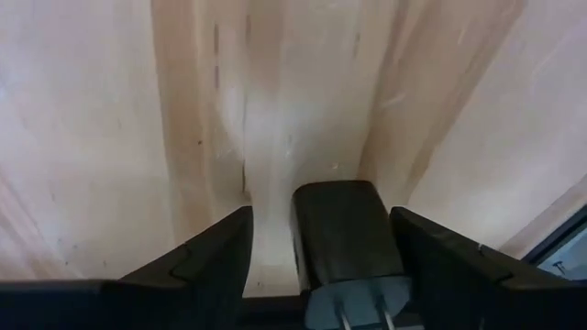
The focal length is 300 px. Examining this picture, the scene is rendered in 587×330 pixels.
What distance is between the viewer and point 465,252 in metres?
0.070

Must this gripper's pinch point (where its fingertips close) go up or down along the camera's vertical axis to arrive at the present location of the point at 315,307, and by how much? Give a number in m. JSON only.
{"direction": "down", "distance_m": 0.023}

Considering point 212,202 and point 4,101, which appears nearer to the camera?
point 4,101

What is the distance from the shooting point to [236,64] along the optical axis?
0.078 meters

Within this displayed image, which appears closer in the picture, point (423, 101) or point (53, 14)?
point (53, 14)

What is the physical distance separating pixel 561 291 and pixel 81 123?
11.2 centimetres

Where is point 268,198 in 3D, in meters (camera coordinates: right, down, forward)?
(-0.010, 0.011, 0.113)

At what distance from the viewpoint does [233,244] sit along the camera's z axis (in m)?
0.080

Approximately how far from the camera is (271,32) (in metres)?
0.074

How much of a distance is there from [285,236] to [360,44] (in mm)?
83

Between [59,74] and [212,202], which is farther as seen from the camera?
[212,202]

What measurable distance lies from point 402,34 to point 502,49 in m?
0.033

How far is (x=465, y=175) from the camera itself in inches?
4.78

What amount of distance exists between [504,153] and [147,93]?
129mm

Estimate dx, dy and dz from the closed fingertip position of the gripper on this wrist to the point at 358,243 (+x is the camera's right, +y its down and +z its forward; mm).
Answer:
(9, 4, -18)

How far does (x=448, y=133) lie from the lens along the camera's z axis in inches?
4.13

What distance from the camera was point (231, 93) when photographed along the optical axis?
8.3 cm

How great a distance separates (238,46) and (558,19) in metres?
0.090

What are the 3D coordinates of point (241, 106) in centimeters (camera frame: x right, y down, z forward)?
(-1.6, -1.8, 8.6)

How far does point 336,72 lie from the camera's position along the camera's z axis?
0.084 metres

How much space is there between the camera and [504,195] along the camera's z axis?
0.442 ft

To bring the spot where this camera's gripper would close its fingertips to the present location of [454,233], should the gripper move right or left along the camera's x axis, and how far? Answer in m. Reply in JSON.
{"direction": "right", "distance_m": 0.034}

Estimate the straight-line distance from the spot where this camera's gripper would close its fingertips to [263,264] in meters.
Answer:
0.049

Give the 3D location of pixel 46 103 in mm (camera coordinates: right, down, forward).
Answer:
(-66, -17, 77)
